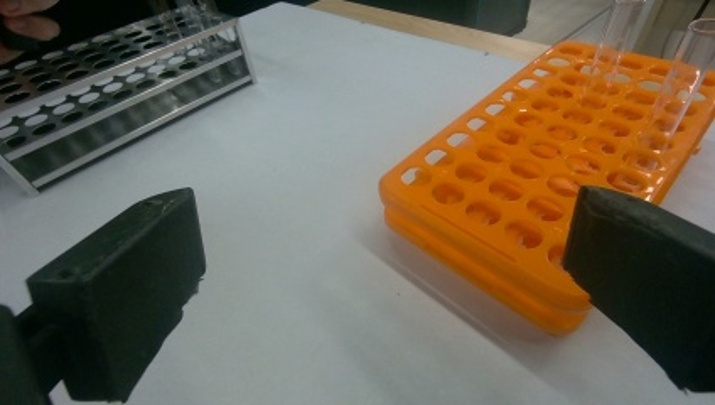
Can you tell how far the spot at pixel (427, 91) is from the camera?
About 376 mm.
For the log: distance between the spot at pixel (58, 144) and the spot at pixel (505, 247)?
About 385 mm.
Please tell me the depth of the spot at pixel (58, 144) as seen from the camera.
About 332 mm.
Range to the spot at pixel (304, 22)?
About 553 mm.
